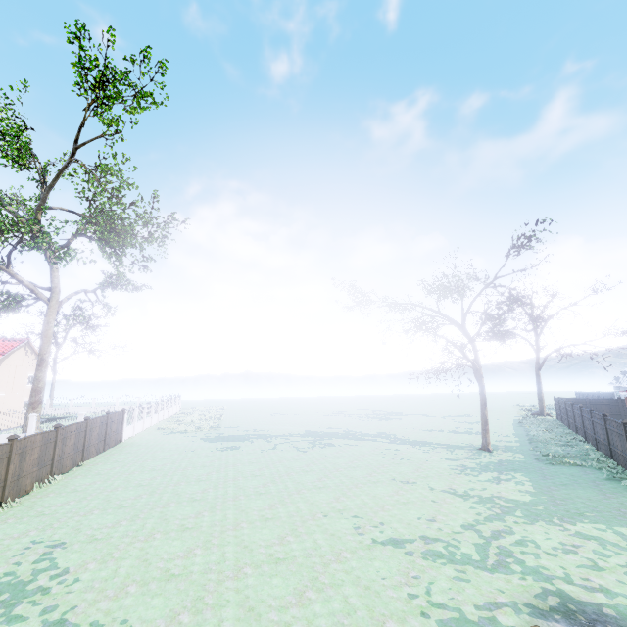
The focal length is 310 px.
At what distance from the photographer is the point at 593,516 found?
10.4m

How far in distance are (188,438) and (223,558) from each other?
20.4m

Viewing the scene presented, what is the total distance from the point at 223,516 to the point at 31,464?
9416 millimetres

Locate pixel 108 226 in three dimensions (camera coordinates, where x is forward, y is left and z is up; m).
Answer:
(31.27, 20.47, 8.65)

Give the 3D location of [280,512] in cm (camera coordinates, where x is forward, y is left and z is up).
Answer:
(1099, 115, -699)

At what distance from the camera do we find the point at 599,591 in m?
6.77

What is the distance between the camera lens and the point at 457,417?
38.7 metres

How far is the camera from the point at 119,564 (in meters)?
7.98

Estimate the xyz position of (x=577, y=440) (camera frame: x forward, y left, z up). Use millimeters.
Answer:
(22578, -19015, -9137)

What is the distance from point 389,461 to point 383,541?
9.10 meters

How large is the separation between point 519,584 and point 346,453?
13.3 m

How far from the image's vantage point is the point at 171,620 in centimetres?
609

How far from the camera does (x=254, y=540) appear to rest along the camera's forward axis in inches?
359

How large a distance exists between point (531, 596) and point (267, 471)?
38.8ft

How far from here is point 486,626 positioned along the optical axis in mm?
5852

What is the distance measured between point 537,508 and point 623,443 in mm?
7877

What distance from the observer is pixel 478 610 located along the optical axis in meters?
6.25

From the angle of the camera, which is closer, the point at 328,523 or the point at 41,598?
the point at 41,598

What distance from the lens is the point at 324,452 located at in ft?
66.1

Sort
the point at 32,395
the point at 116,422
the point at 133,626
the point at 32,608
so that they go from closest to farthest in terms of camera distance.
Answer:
the point at 133,626 → the point at 32,608 → the point at 116,422 → the point at 32,395

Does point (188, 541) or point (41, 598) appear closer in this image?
point (41, 598)

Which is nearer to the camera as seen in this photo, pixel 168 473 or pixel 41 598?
pixel 41 598

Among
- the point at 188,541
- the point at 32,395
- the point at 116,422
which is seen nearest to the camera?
the point at 188,541
